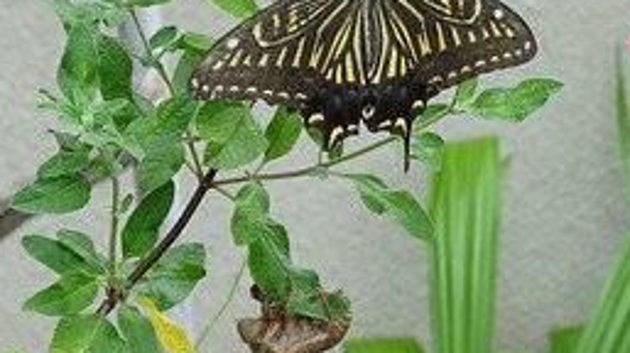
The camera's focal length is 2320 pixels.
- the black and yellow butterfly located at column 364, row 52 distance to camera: 537 millimeters
